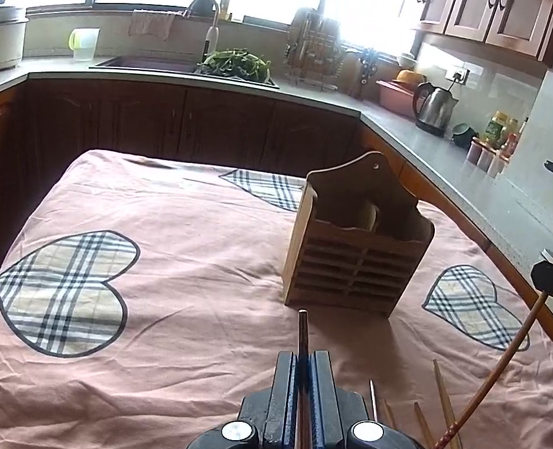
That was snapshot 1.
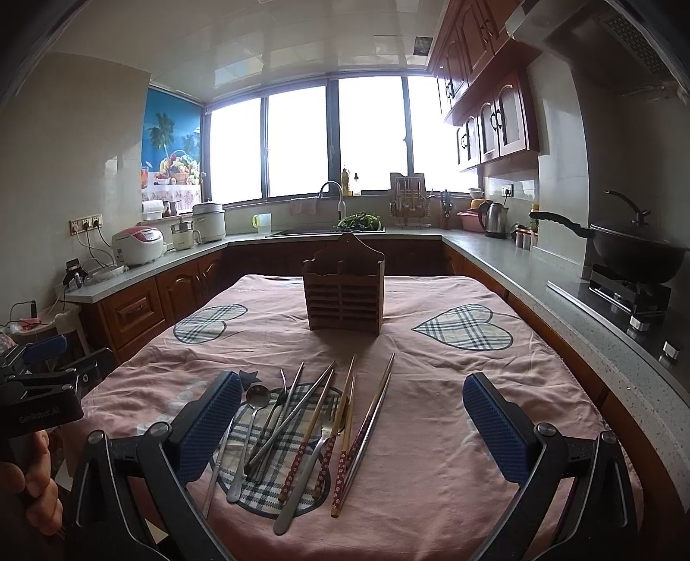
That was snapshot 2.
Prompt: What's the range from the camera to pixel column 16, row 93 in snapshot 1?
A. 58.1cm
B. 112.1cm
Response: B. 112.1cm

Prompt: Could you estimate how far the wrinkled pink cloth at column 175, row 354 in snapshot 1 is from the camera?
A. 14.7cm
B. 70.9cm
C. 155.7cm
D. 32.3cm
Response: D. 32.3cm

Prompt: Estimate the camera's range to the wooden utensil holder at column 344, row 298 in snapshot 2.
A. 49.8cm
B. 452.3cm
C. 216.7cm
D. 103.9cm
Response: A. 49.8cm

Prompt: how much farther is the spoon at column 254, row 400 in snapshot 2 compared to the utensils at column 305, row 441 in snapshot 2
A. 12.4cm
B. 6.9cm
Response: B. 6.9cm

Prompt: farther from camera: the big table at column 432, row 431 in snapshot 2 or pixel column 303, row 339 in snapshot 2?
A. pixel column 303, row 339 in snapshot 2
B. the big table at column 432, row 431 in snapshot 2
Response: A. pixel column 303, row 339 in snapshot 2

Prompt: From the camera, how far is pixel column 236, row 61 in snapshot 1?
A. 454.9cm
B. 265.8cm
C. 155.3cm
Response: C. 155.3cm

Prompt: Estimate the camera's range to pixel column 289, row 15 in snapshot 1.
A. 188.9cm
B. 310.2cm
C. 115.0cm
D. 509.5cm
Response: A. 188.9cm

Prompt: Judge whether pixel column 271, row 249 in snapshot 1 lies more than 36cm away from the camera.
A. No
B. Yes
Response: B. Yes

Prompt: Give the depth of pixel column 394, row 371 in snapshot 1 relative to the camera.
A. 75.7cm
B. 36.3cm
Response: B. 36.3cm

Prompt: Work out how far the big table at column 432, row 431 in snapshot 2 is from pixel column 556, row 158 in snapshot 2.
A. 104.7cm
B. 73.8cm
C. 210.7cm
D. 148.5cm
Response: A. 104.7cm

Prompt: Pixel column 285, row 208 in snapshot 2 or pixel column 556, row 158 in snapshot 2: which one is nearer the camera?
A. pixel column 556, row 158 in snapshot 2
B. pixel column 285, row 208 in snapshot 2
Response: A. pixel column 556, row 158 in snapshot 2

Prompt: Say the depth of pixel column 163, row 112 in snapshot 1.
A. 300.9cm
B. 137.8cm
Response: B. 137.8cm

